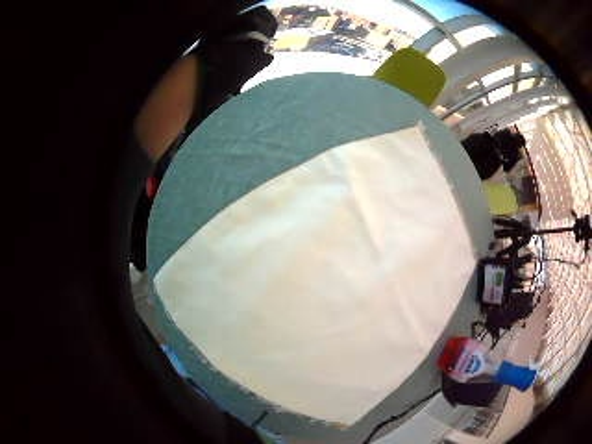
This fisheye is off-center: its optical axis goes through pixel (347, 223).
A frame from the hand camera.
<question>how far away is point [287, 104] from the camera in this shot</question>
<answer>178 millimeters</answer>
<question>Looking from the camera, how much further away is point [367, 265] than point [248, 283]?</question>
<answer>47 millimeters</answer>
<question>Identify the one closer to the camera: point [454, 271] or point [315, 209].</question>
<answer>point [315, 209]</answer>
